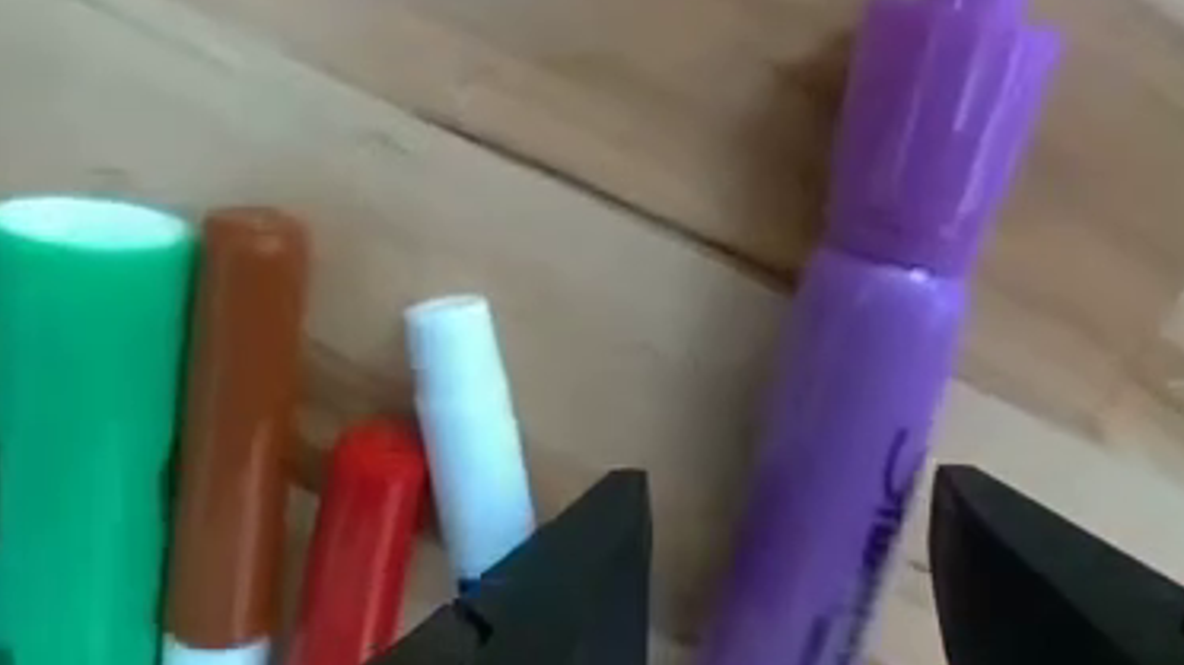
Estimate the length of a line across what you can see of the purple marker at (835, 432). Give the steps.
True span ≈ 1.7 cm
Opposite edges: (764, 410), (925, 460)
Span in pixels = √((925 - 764)² + (460 - 410)²) = 169 px
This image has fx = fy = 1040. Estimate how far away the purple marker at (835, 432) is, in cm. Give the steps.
Depth = focal length · true span / span in pixels = 1040 · 1.7 / 169 = 10.5 cm
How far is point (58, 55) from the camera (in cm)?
10.2
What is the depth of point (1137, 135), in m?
0.109
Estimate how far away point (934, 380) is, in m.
0.102
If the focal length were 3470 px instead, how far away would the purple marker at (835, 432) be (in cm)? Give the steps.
Depth = focal length · true span / span in pixels = 3470 · 1.7 / 169 = 34.9 cm
